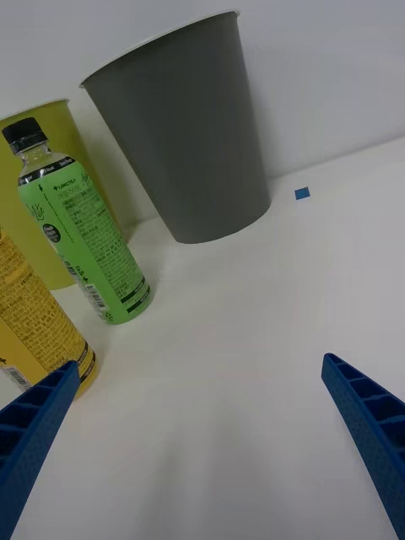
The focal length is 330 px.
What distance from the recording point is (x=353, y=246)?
31.0 centimetres

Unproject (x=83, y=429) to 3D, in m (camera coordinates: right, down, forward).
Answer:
(-0.088, 0.119, 0.245)

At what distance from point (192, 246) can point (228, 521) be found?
33.0 cm

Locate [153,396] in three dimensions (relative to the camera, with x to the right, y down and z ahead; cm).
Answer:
(-3.6, 9.4, 24.8)

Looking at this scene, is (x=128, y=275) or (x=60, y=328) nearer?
(x=60, y=328)

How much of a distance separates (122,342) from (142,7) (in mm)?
451

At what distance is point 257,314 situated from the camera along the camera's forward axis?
28.2 centimetres

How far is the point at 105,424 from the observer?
0.792 feet

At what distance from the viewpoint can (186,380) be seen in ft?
0.814

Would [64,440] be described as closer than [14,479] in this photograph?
No

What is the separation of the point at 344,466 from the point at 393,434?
0.073 m

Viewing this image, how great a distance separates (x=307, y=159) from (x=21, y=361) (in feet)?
1.605

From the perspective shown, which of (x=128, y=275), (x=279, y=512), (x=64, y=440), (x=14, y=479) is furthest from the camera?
(x=128, y=275)

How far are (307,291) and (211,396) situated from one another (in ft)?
0.397

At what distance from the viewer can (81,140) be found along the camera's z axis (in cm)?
48.7

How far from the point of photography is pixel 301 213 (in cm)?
41.0

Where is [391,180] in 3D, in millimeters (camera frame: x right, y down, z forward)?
(228, -109, 393)

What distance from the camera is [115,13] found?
18.07 inches

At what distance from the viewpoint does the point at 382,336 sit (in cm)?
21.6

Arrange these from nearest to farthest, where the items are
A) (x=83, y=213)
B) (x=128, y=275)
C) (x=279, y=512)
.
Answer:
(x=279, y=512), (x=83, y=213), (x=128, y=275)

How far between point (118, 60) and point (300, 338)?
312 mm

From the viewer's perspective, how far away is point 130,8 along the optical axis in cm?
45.4

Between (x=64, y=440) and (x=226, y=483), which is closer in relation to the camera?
(x=226, y=483)
